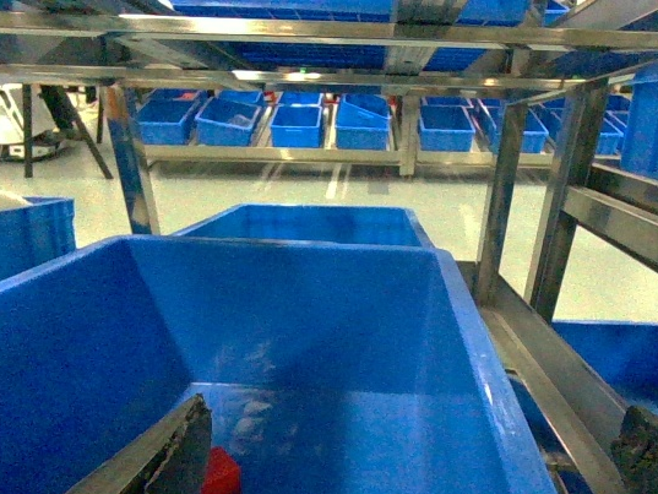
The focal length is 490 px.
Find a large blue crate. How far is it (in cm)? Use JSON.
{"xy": [364, 226], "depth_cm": 94.7}
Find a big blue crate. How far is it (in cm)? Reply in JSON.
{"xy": [418, 478], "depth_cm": 43.6}
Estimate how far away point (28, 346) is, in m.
0.384
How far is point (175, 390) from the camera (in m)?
0.558
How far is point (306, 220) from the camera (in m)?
0.942
